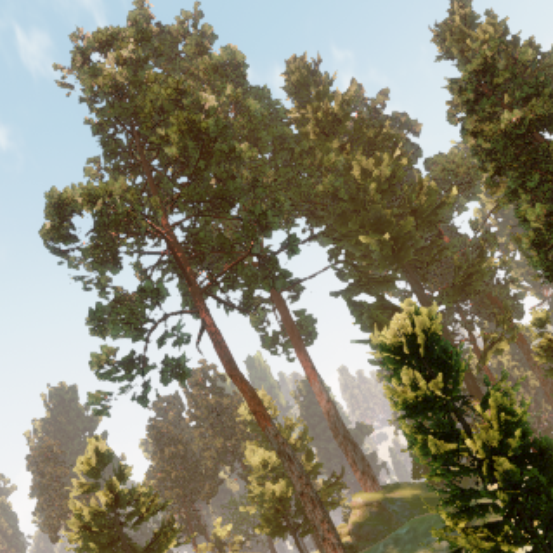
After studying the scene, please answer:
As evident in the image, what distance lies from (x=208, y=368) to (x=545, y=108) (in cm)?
5776

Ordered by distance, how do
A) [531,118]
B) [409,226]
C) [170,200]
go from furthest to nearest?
[409,226] > [170,200] > [531,118]

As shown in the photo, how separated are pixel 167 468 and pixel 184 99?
146 ft

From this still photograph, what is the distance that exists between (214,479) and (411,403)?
6275 cm

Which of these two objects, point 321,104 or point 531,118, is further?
point 321,104

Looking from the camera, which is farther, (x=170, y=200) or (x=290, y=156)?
(x=290, y=156)

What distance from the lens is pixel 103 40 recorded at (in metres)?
48.6

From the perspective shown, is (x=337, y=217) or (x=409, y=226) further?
(x=337, y=217)

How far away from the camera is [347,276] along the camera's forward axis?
55.6m

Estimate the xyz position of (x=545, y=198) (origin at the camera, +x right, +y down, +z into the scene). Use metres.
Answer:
(13.18, -3.67, 28.44)

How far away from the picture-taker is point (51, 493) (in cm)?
6932

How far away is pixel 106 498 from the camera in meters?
36.8

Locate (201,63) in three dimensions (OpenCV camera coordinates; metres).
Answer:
(-7.65, -21.13, 59.17)

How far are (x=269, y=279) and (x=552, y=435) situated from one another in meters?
45.1

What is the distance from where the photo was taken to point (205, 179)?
4062 centimetres

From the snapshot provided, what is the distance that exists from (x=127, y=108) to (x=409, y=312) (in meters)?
35.8

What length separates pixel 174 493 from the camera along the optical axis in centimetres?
6561

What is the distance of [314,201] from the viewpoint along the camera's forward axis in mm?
56854

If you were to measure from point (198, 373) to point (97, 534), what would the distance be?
133ft

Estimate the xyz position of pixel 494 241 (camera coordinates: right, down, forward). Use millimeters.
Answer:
(23357, -3401, 61261)

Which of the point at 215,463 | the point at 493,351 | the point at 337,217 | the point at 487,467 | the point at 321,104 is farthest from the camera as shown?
the point at 215,463

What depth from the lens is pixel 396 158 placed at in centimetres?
5948

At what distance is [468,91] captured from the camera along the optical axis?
3092cm
